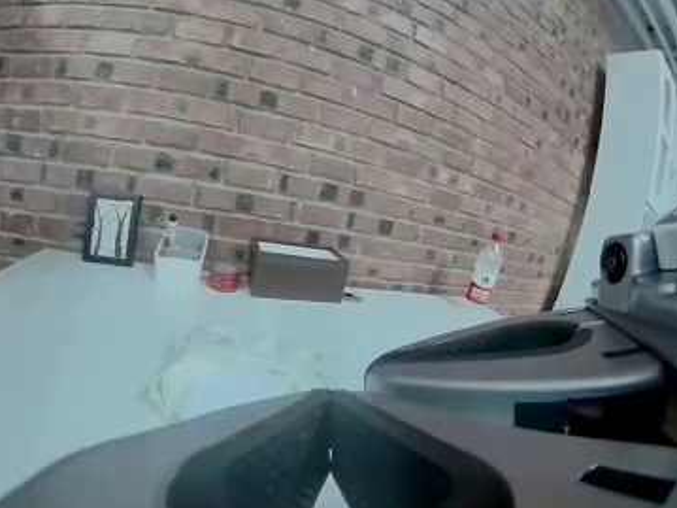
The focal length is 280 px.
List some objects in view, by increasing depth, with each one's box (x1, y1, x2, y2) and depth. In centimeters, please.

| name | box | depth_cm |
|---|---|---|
| clear plastic bag | [143, 329, 326, 423] | 24.1 |
| black picture frame | [83, 191, 141, 266] | 51.2 |
| red can | [207, 262, 241, 293] | 53.6 |
| white plastic bin | [155, 227, 209, 293] | 54.8 |
| brown tissue box | [249, 242, 351, 302] | 55.0 |
| plastic bottle | [468, 232, 504, 304] | 69.3 |

